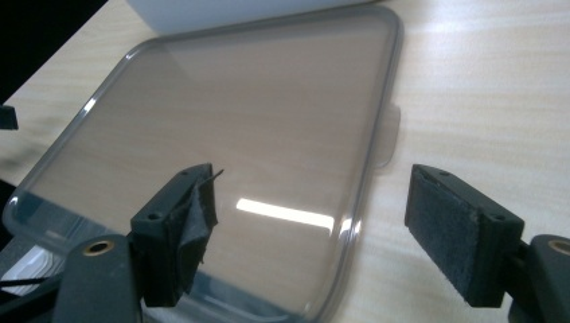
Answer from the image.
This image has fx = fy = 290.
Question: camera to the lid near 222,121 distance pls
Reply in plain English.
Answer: The lid near 222,121 is at a depth of 23.9 centimetres.

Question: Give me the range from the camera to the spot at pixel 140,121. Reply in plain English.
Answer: The estimated depth of the spot at pixel 140,121 from the camera is 28.3 centimetres.

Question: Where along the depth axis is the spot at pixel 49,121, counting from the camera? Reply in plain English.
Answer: Looking through the camera, the spot at pixel 49,121 is about 36.0 centimetres away.

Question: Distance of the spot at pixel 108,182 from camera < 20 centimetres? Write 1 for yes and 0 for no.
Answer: 0

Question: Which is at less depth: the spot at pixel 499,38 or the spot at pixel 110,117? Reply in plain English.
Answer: Of the spot at pixel 499,38 and the spot at pixel 110,117, nearest the camera position is the spot at pixel 499,38.

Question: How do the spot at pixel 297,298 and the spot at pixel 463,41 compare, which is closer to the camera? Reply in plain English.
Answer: In this photo, of the spot at pixel 297,298 and the spot at pixel 463,41, the one closer to the camera is the spot at pixel 297,298.

